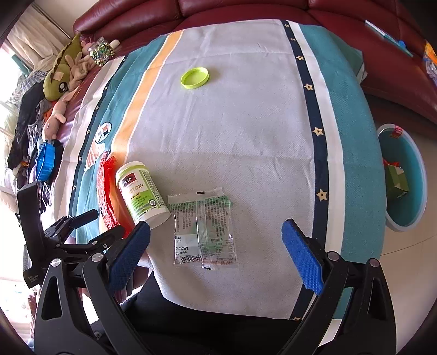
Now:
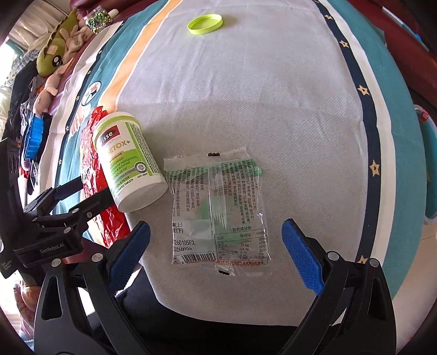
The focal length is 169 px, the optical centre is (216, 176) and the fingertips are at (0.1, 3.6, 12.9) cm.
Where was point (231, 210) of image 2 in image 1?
[210, 228]
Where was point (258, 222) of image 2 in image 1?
[227, 236]
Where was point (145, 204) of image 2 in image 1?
[155, 226]
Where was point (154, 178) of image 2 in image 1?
[161, 209]
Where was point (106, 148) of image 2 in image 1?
[127, 189]
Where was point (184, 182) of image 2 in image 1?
[181, 211]
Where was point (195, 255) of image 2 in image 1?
[189, 257]
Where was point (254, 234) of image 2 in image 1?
[224, 243]
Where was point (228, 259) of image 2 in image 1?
[209, 259]
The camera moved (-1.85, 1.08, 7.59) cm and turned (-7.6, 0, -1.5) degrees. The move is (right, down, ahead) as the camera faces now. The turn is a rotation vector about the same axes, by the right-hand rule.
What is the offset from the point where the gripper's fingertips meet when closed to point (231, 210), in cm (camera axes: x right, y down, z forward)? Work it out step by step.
Match in image 1: (210, 228)
Lens distortion: small
With the camera's turn undone = (210, 228) rotated by (7.6, 0, 1.5) degrees = (209, 204)
Parallax in x = 209 - 231 = -22 px
Pixels from centre = 209 - 216 = -7 px
Depth = (focal length · move right - pixels from centre · move ahead) / parallax = (169 · (-1.85) - (-7) · 7.59) / (-22) = (-312.65 - (-53.13)) / (-22) = -259.52 / (-22) = 11.8 cm
Right of the camera = (x - centre x) · depth / focal length = (231 - 216) · 11.8 / 169 = 1.0 cm
Down from the camera = (y - centre y) · depth / focal length = (210 - 176) · 11.8 / 169 = 2.4 cm
From the fingertips = (right, down, depth) - fingertips = (1.0, 2.4, 11.8) - (0.1, 3.6, 12.9) = (0.9, -1.2, -1.1) cm
Between the fingers? maybe
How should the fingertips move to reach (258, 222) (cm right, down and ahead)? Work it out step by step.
Match in image 1: (227, 236)
Lens distortion: small
With the camera's turn undone = (227, 236) rotated by (7.6, 0, 1.5) degrees = (225, 212)
Parallax in x = 225 - 258 = -33 px
Pixels from centre = 225 - 216 = 9 px
Depth = (focal length · move right - pixels from centre · move ahead) / parallax = (169 · (-1.85) - 9 · 7.59) / (-33) = (-312.65 - 68.31) / (-33) = -380.96 / (-33) = 11.5 cm
Right of the camera ≈ 3.0 cm
Down from the camera ≈ 3.4 cm
From the fingertips = (right, down, depth) - fingertips = (3.0, 3.4, 11.5) - (0.1, 3.6, 12.9) = (2.9, -0.2, -1.4) cm
Between the fingers? maybe
